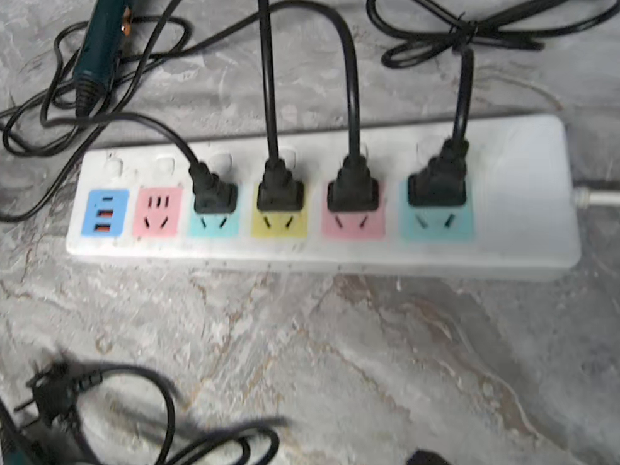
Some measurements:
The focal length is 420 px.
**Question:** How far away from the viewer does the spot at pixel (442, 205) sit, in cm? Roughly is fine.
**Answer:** Estimated at 25 cm.

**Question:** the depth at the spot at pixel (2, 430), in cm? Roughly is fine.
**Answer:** Roughly 24 cm.

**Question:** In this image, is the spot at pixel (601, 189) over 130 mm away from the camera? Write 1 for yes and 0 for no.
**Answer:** 1

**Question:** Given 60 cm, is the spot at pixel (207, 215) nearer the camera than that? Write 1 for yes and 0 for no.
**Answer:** 1

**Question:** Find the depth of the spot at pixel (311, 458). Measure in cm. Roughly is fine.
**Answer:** 24 cm or so.

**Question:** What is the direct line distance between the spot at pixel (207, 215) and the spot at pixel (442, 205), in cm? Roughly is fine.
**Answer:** That's roughly 13 cm.

